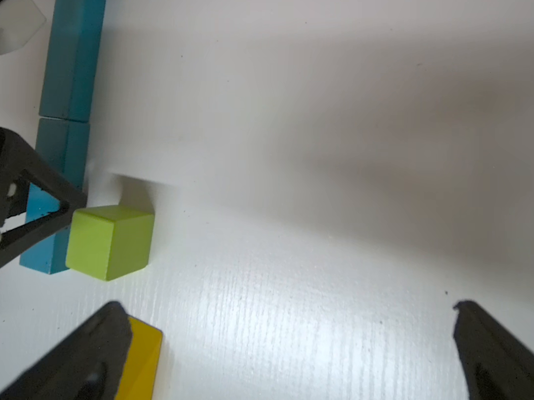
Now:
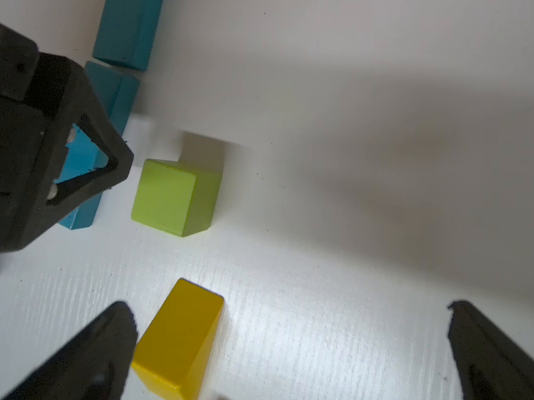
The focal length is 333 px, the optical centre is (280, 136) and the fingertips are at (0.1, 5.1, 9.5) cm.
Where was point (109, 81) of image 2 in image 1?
[58, 133]
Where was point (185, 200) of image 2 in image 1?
[107, 247]
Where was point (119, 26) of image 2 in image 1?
[58, 86]
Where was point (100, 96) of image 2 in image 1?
[44, 150]
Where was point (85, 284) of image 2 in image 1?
[52, 322]
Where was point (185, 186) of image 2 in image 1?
[106, 234]
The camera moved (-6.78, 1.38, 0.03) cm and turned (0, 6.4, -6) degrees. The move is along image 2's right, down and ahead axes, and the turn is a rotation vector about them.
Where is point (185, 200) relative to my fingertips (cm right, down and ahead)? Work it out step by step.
In image 1: (107, 247)
Lens distortion: small
Without the rotation = (107, 247) rotated by (0, -6.4, 6) degrees = (45, 233)
Parallax in x = 45 - 185 = -140 px
Pixels from centre = 45 - 280 = -235 px
Depth = (focal length × move right - pixels from centre × move ahead) / parallax = (333 × (-6.78) - (-235) × 0.03) / (-140) = (-2257.74 - (-7.05)) / (-140) = -2250.69 / (-140) = 16.1 cm
Right of the camera ≈ -4.6 cm
Down from the camera ≈ 2.9 cm
From the fingertips = (right, down, depth) - fingertips = (-4.6, 2.9, 16.1) - (0.1, 5.1, 9.5) = (-4.7, -2.2, 6.6) cm
If I closed now, would that point be between the fingertips? no
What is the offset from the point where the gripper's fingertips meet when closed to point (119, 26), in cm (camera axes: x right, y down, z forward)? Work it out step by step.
In image 1: (58, 86)
Lens distortion: small
Without the rotation = (58, 86) rotated by (0, -6.4, 6) degrees = (7, 55)
Parallax in x = 7 - 119 = -112 px
Pixels from centre = 7 - 280 = -273 px
Depth = (focal length × move right - pixels from centre × move ahead) / parallax = (333 × (-6.78) - (-273) × 0.03) / (-112) = (-2257.74 - (-8.19)) / (-112) = -2249.55 / (-112) = 20.1 cm
Right of the camera ≈ -9.8 cm
Down from the camera ≈ -6.2 cm
From the fingertips = (right, down, depth) - fingertips = (-9.8, -6.2, 20.1) - (0.1, 5.1, 9.5) = (-9.9, -11.3, 10.6) cm
If I closed now, would that point be between the fingertips? no
